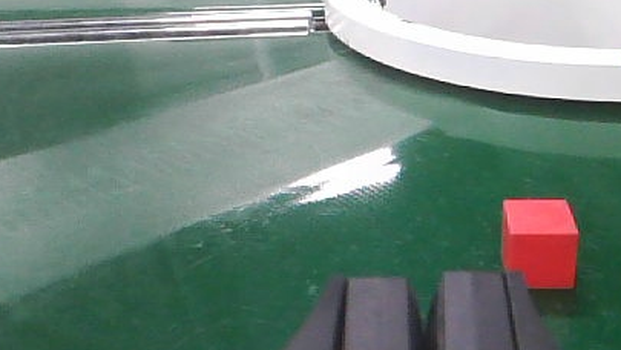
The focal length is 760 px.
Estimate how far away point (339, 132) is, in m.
0.580
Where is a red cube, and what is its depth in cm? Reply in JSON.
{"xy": [540, 241], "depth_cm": 38.7}
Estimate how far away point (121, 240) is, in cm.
44.6
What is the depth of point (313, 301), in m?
0.393
